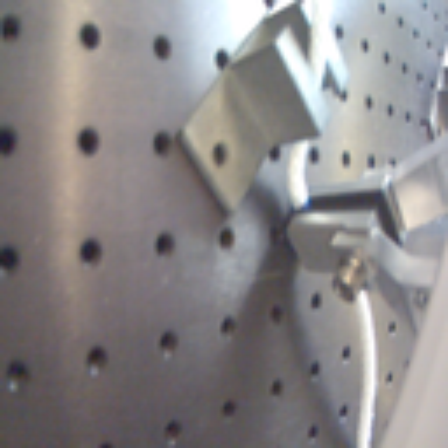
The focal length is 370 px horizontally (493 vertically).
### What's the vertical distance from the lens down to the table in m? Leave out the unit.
0.106

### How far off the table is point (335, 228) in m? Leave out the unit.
0.034

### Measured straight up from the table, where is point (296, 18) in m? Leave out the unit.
0.023

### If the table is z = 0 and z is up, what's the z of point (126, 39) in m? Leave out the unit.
0.000

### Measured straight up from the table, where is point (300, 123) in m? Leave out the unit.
0.022

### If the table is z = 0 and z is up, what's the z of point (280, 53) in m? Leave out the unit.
0.028

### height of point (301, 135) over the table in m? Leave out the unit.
0.020

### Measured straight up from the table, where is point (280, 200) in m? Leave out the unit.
0.000

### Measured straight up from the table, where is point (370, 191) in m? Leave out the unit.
0.043

